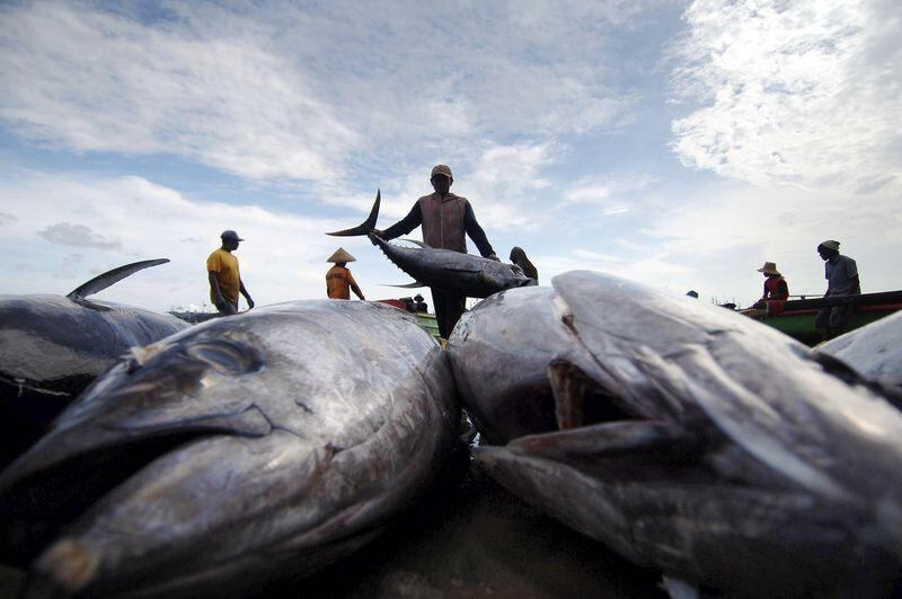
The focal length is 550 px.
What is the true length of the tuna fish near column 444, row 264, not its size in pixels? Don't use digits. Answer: four feet
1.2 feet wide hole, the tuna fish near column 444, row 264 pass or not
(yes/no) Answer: yes
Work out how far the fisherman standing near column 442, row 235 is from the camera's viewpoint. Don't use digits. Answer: fourteen feet
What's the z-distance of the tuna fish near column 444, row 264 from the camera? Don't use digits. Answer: twelve feet
